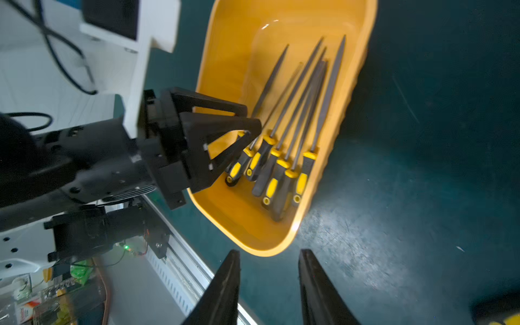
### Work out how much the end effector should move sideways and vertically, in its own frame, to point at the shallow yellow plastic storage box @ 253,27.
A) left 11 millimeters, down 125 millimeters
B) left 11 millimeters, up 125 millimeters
B

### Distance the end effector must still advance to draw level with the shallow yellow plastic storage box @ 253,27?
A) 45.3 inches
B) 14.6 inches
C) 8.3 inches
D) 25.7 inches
C

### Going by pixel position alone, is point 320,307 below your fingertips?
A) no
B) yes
B

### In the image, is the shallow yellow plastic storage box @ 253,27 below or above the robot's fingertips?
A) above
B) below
A

